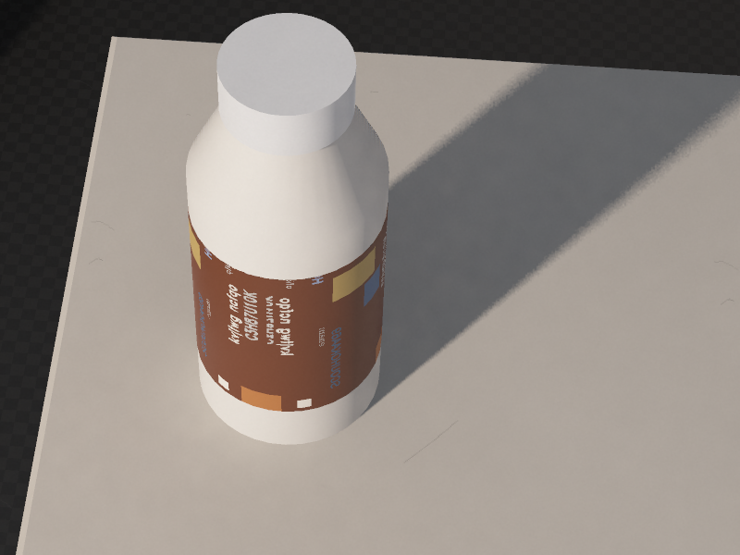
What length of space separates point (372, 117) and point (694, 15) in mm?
939

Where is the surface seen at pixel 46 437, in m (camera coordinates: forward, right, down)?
(0.543, -0.081, 0.040)

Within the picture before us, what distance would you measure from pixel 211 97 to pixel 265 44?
5.74 inches

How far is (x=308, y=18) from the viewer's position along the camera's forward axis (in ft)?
1.555

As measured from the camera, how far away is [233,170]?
475mm

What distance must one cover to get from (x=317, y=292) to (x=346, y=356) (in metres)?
0.031

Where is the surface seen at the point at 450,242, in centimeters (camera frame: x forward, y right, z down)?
(58.4, 2.2, -0.9)

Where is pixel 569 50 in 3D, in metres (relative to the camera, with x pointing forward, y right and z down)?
(1.488, 0.137, -0.156)

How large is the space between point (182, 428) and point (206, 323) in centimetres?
3.8

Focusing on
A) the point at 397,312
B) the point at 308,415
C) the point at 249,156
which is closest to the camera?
the point at 249,156

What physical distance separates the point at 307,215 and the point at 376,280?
41 mm

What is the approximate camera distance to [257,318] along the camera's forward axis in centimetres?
50.2

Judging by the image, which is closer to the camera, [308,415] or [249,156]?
[249,156]

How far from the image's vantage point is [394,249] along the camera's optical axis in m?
0.582

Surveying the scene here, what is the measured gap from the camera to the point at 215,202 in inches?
18.96

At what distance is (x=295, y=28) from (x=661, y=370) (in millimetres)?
149

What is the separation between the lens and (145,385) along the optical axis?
21.78 inches

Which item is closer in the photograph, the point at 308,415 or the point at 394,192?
the point at 308,415

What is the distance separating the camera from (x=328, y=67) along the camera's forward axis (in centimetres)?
46.6

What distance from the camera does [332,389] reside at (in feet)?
1.735

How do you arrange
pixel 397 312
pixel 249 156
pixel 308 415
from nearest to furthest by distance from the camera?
pixel 249 156 → pixel 308 415 → pixel 397 312

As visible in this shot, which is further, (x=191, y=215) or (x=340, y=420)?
(x=340, y=420)

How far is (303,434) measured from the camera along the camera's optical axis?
54.0 centimetres
